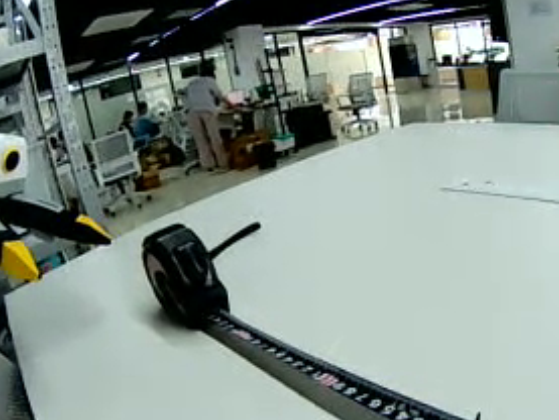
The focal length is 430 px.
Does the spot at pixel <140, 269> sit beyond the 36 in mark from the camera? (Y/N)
N
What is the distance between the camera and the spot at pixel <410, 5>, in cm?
About 518.1 cm
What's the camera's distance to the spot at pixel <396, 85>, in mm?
About 5361 mm
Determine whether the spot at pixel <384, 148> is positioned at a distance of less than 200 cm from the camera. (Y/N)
Y
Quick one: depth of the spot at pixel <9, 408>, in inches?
About 11.8 in
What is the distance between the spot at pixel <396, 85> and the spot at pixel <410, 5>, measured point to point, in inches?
About 47.6 in
